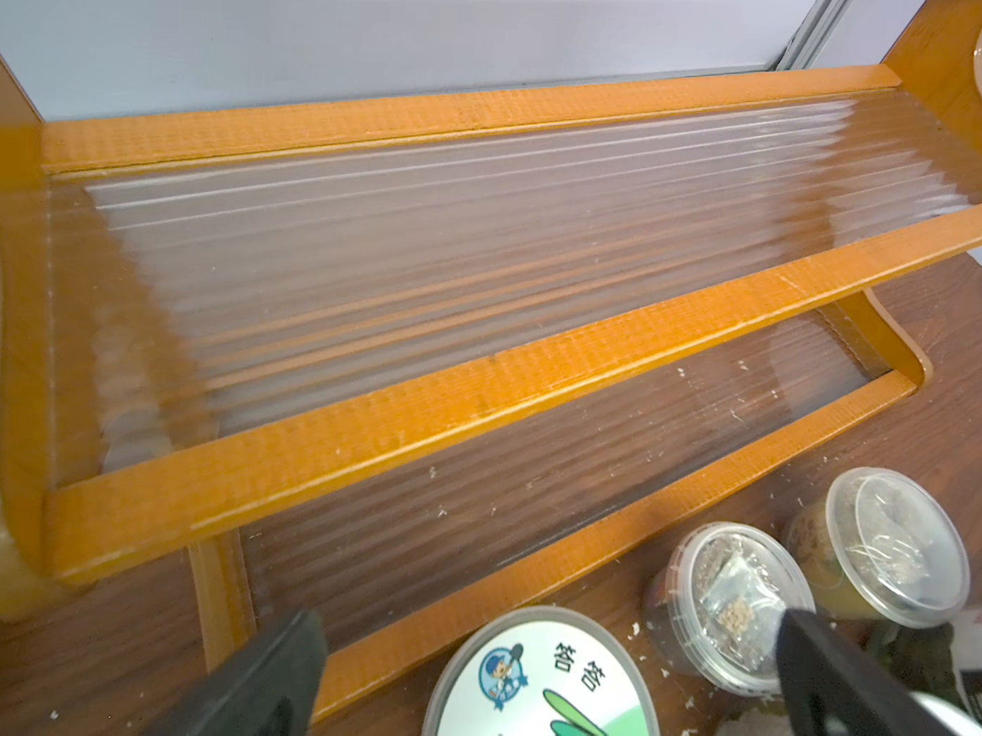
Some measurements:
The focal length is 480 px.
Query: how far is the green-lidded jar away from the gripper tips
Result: 9.7 centimetres in a straight line.
